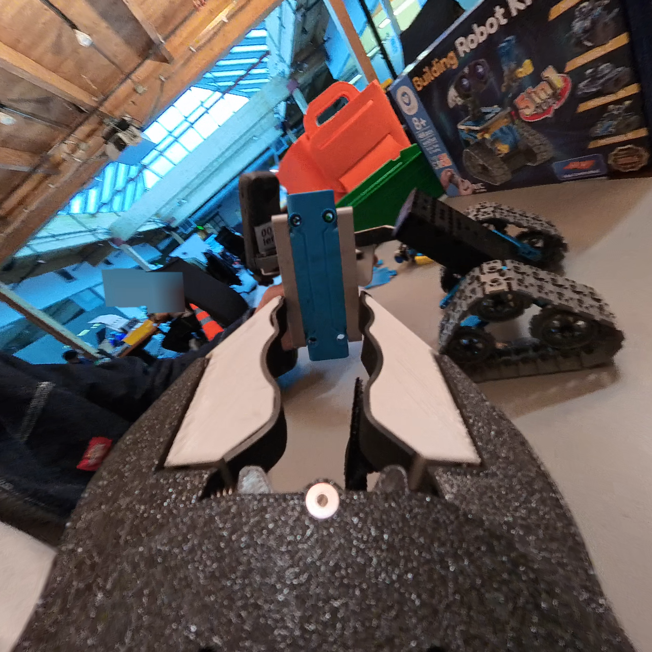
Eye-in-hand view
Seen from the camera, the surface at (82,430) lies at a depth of 351 millimeters.
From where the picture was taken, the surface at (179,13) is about 3666 millimeters away.
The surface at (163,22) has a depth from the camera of 3617 millimeters.
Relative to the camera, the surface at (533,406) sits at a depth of 189 millimeters.
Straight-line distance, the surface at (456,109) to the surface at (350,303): 426 millimeters.
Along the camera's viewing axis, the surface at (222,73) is 4988 millimeters out.
